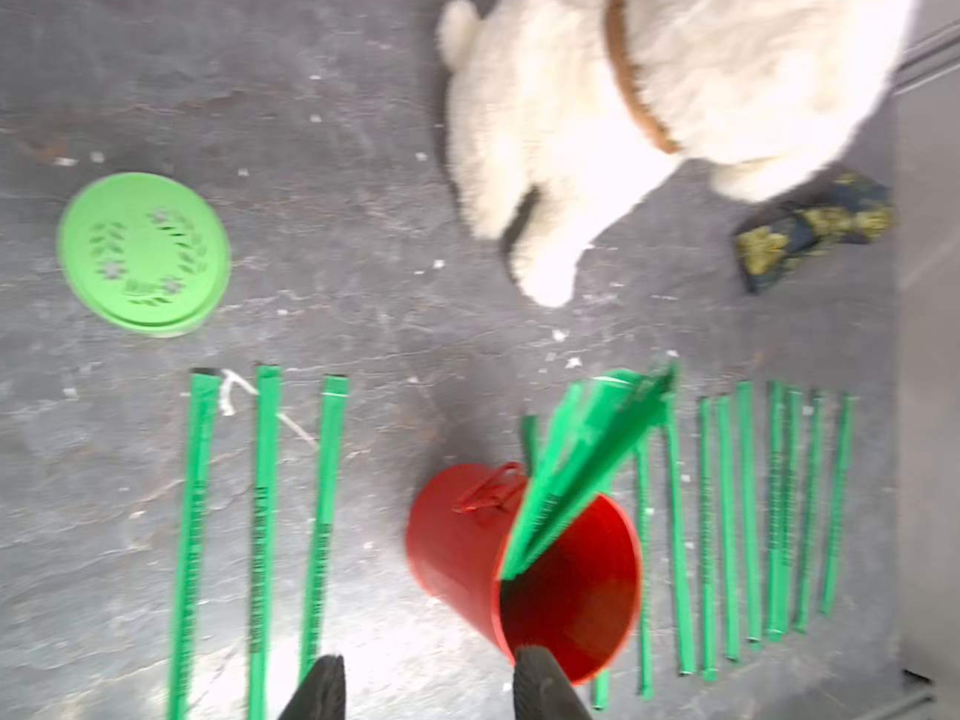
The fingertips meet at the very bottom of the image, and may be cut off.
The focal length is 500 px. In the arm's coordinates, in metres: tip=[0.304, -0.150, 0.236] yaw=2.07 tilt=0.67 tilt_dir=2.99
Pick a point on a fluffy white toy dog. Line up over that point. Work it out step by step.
Fluffy white toy dog: at (604, 84)
Spot straight below the gripper: (271, 514)
Gap right in the image ≈ 0.149 m
Gap up in the image ≈ 0.214 m
Image right, in the arm's axes = (cos(yaw), sin(yaw)) = (cos(2.07), sin(2.07)) = (-0.479, 0.878)
Image up, in the arm's axes = (-sin(yaw), cos(yaw)) = (-0.878, -0.479)
Move = gap right × image right + gap up × image up = 0.149 × (-0.479, 0.878) + 0.214 × (-0.878, -0.479) = (-0.259, 0.028) m
Goal = tip + move = (0.304, -0.150) + (-0.259, 0.028) = (0.045, -0.122) m
Length of the move = √((-0.259)² + 0.028²) = 0.261 m
Lined up before moving (within 0.02 m)? 0.261 ≥ 0.02, so no
